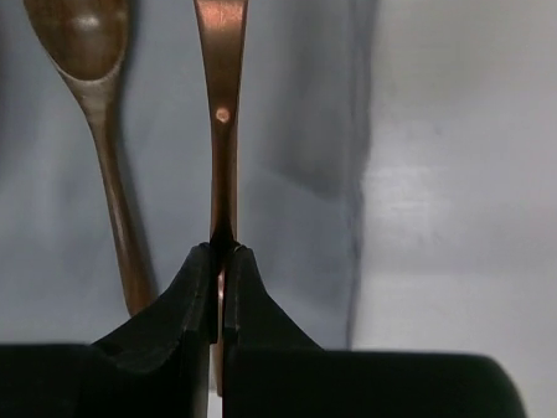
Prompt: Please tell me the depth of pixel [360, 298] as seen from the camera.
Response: 21.4 cm.

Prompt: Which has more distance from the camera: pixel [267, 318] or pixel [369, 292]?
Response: Pixel [369, 292].

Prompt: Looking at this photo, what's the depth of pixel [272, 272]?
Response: 20.5 cm.

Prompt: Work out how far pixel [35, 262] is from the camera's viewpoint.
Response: 20.1 cm.

